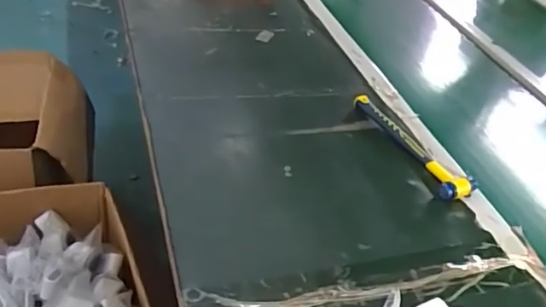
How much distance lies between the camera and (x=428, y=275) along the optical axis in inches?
24.62

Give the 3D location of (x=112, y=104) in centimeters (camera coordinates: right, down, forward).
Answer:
(-60.7, -18.5, 202.0)

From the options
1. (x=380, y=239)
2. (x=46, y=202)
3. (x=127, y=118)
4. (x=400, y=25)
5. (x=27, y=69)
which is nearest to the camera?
(x=380, y=239)

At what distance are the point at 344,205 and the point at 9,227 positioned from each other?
695 millimetres

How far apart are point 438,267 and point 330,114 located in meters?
0.321

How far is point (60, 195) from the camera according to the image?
1081 mm

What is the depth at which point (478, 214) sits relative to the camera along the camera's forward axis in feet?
2.418

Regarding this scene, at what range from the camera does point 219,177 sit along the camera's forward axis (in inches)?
28.75

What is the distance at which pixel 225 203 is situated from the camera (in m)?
0.695

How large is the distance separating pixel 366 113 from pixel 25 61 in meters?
1.032

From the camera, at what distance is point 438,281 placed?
616 mm

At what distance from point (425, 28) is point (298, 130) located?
3.549ft

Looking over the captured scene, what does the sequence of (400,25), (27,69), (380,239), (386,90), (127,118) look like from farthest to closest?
(127,118) → (400,25) → (27,69) → (386,90) → (380,239)

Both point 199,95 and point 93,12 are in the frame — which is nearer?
point 199,95

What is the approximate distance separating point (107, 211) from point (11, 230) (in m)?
0.182

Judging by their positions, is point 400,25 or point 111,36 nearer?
point 400,25

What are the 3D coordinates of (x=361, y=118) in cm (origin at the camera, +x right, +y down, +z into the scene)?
(14.3, -5.7, 86.4)

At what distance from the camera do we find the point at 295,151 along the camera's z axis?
783mm

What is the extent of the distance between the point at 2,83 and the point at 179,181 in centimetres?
93.6

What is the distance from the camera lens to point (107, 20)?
2543 millimetres

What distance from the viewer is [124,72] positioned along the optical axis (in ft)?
7.142

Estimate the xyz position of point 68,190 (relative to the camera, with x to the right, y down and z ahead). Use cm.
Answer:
(-41.3, 7.5, 108.2)

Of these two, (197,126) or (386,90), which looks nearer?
(197,126)
